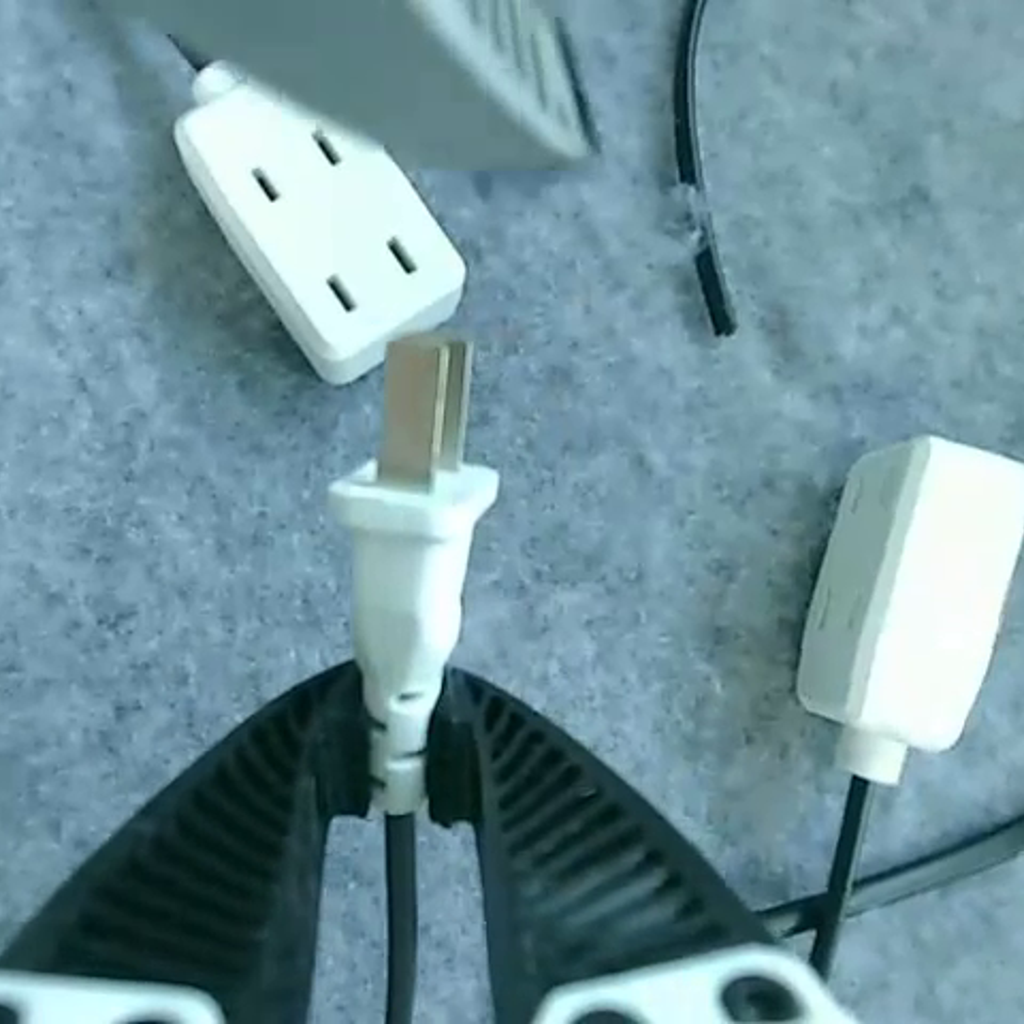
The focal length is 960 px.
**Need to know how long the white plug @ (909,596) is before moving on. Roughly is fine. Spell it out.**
six centimetres

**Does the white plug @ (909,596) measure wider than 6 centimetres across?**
nope

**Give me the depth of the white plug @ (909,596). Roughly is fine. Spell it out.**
fifteen centimetres

